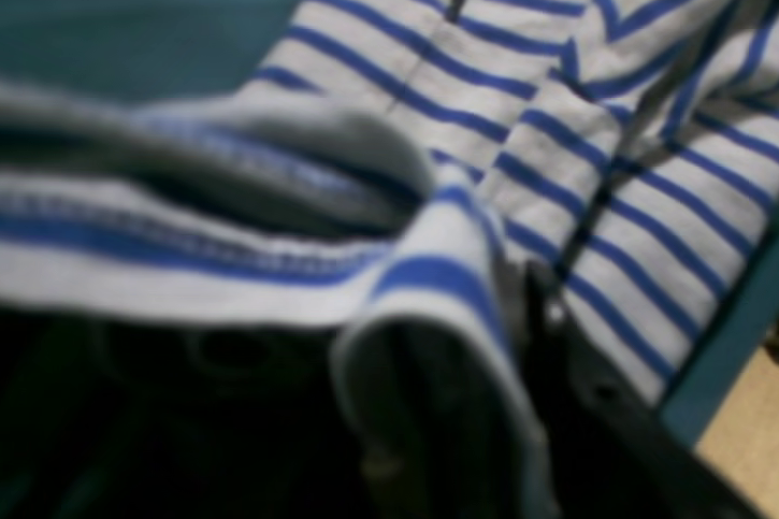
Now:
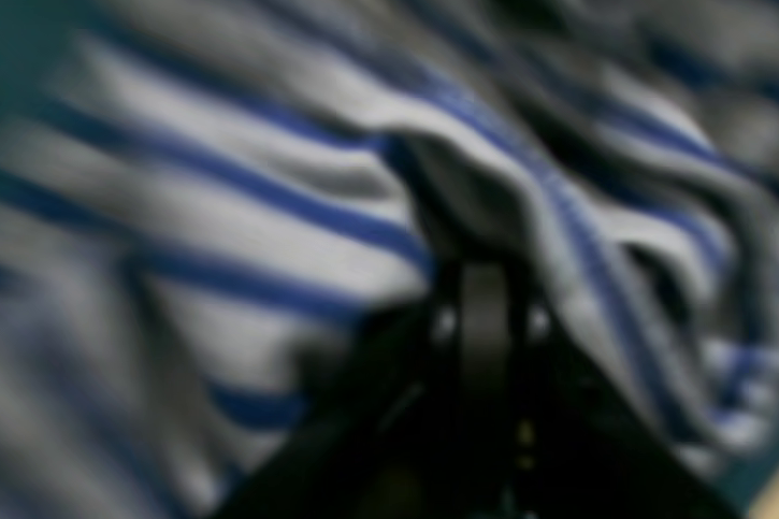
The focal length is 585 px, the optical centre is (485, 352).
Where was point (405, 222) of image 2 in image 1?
[458, 185]
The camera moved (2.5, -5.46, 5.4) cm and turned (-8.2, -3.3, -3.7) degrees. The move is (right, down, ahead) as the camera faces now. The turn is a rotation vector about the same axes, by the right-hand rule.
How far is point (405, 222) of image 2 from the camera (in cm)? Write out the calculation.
In image 1: (458, 185)
Lens distortion: small
Corrected for the turn = (458, 185) rotated by (8.2, 3.3, 3.7) degrees = (505, 90)
Shift in y = 90 - 222 = -132 px
Pixels from centre = 90 - 352 = -262 px
Depth = (focal length * move down - pixels from centre * move ahead) / shift = (585 * (-5.46) - (-262) * 5.4) / (-132) = (-3194.1 - (-1414.8)) / (-132) = -1779.3 / (-132) = 13.5 cm
